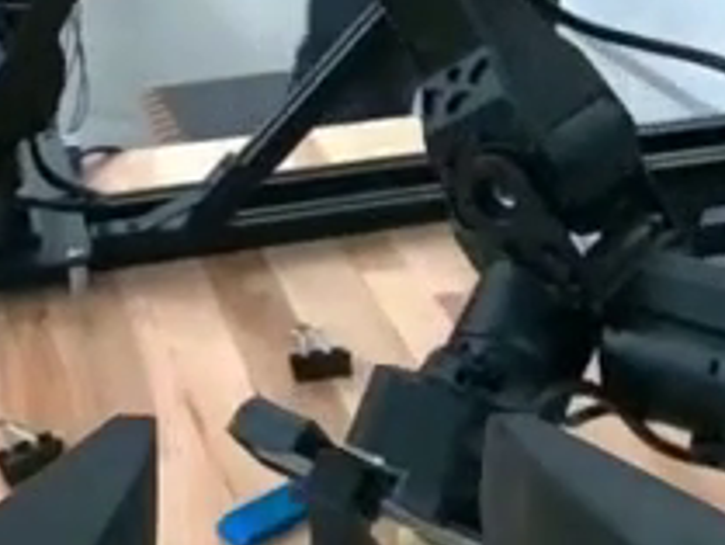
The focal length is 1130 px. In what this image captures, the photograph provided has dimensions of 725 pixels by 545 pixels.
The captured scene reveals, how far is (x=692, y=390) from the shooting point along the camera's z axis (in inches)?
17.15

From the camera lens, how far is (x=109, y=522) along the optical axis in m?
0.08

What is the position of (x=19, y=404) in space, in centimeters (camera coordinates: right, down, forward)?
(-19.0, 7.3, 60.3)

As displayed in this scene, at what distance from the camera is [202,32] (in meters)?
3.45

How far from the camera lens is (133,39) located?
11.097 ft

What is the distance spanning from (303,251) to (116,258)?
125 mm

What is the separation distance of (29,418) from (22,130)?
0.633 feet

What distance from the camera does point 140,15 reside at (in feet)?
11.72

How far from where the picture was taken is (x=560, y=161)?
1.447 feet

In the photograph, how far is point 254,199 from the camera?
2.532ft

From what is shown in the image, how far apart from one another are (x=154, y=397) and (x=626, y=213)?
284 mm

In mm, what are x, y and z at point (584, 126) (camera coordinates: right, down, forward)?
(84, -56, 447)

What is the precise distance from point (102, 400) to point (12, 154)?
182 millimetres

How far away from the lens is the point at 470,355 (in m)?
0.46

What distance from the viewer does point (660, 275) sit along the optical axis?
0.46m

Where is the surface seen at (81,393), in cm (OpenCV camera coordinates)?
(-15.7, 6.7, 61.2)

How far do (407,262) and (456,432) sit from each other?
310 mm
